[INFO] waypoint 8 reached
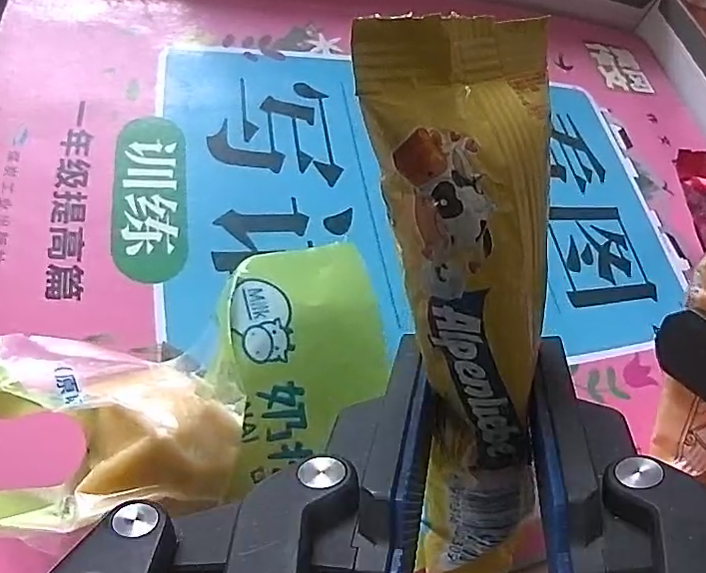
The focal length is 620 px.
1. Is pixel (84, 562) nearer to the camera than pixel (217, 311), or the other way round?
Pixel (84, 562) is closest.
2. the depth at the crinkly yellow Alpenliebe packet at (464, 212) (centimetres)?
8.3 cm from the camera.
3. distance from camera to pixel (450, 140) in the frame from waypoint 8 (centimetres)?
Looks like 8.0 cm.
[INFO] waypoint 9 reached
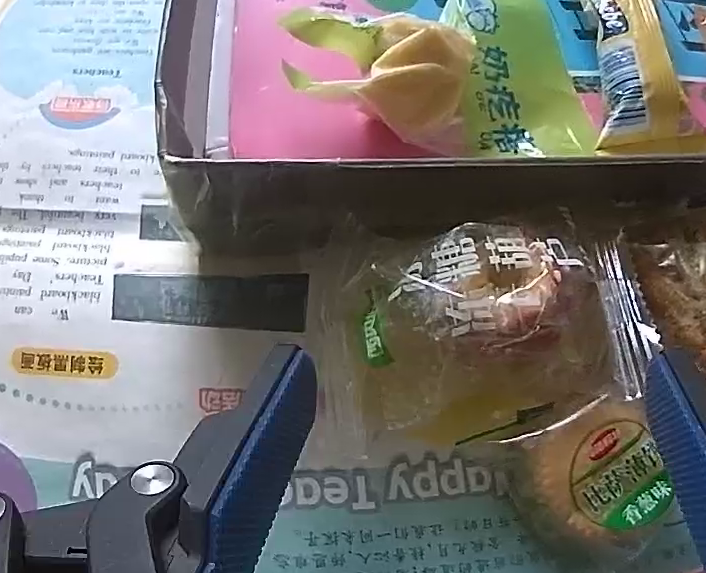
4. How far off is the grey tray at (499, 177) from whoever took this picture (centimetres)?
The depth is 14.0 cm.
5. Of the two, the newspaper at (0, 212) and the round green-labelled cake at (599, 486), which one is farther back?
The newspaper is deeper.
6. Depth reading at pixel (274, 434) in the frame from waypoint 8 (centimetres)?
12.6 cm, roughly.
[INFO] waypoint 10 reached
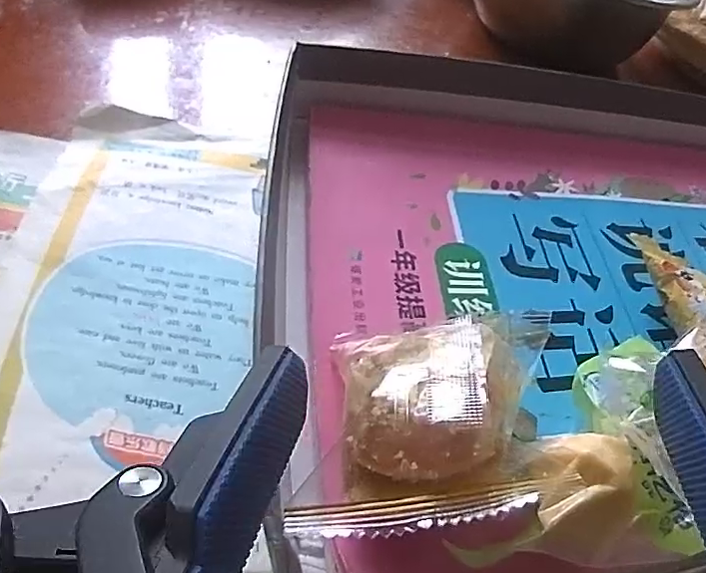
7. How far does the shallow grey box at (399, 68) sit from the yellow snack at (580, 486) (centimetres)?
Somewhere around 19.9 cm.
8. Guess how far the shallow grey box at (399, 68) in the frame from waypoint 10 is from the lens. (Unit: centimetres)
It's 26.6 cm away.
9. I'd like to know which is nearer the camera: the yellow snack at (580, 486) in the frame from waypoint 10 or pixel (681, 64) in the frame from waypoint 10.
The yellow snack at (580, 486) in the frame from waypoint 10 is nearer.
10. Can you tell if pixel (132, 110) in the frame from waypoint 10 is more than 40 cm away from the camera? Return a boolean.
False
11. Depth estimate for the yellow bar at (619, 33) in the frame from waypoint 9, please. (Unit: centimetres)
The yellow bar at (619, 33) in the frame from waypoint 9 sits about 16.7 cm away.
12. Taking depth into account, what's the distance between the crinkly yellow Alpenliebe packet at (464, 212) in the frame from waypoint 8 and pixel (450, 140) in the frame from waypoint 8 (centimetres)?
Around 1.0 cm.
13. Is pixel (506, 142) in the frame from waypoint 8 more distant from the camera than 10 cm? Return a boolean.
False
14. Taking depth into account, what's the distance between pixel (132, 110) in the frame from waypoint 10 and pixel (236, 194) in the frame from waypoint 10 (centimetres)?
Approximately 7.7 cm.
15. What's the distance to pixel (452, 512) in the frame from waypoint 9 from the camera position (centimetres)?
14.2 cm from the camera.
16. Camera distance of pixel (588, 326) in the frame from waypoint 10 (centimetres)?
It's 21.1 cm away.
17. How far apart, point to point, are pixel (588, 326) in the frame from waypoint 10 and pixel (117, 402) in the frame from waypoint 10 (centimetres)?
Roughly 16.2 cm.
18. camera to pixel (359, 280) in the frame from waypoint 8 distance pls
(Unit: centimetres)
Pixel (359, 280) in the frame from waypoint 8 sits about 14.5 cm away.
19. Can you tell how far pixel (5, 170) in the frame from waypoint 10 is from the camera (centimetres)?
23.7 cm or so.
